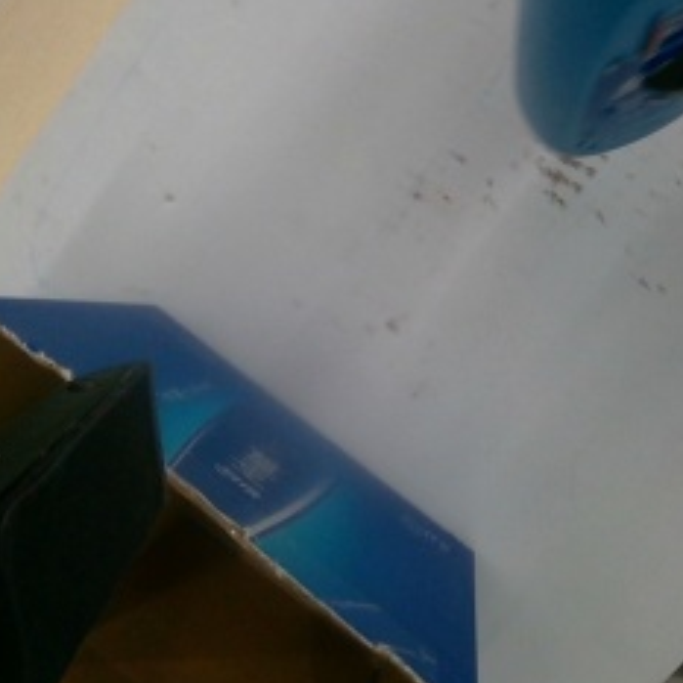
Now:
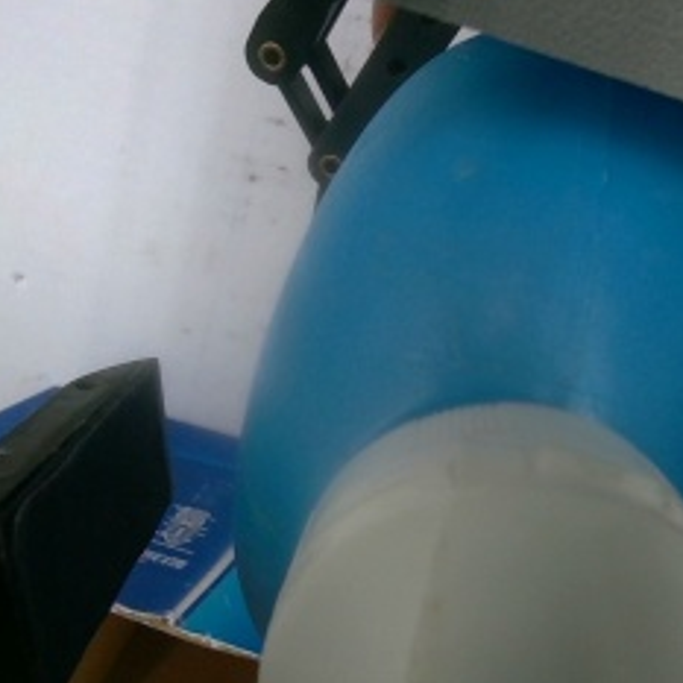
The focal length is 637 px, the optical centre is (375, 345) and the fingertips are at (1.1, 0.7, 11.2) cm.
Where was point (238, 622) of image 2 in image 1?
[302, 564]
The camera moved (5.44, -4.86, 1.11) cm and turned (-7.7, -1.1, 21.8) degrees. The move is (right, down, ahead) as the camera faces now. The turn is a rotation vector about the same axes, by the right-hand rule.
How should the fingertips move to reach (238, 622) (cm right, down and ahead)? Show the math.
Same point in image 1: (302, 564)
Lens distortion: small
Without the rotation = (302, 564) rotated by (7.7, 1.1, -21.8) degrees = (384, 482)
Disparity in x = 384 - 238 = 146 px
Pixels from centre = 384 - 375 = 9 px
Depth = (focal length × move right - pixels from centre × move ahead) / disparity = (637 × 5.44 - 9 × 1.11) / 146 = (3465.28 - 9.99) / 146 = 3455.29 / 146 = 23.7 cm
Right of the camera = (x - centre x) × depth / focal length = (238 - 375) × 23.7 / 637 = -5.1 cm
Down from the camera = (y - centre y) × depth / focal length = (622 - 345) × 23.7 / 637 = 10.3 cm
From the fingertips = (right, down, depth) - fingertips = (-5.1, 10.3, 23.7) - (1.1, 0.7, 11.2) = (-6.2, 9.6, 12.5) cm
Is that point where the fingertips would close? no
